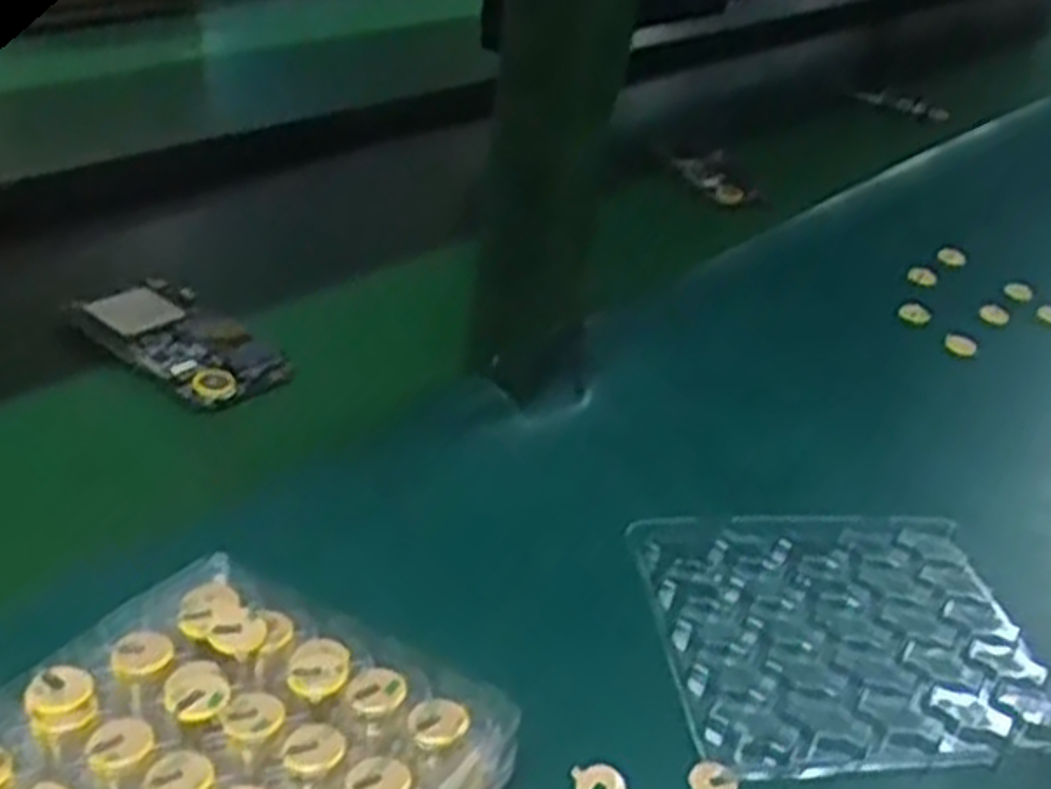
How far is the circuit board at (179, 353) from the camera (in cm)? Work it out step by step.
Edge pixels: (66, 309), (293, 373)
True size ~ 12.7 cm
Size in the image = sqrt((293 - 66)**2 + (373 - 309)**2) = 236 px
Focal length ~ 1180 px
Depth = focal length * true size / size in the image = 1180 * 12.7 / 236 = 63.5 cm
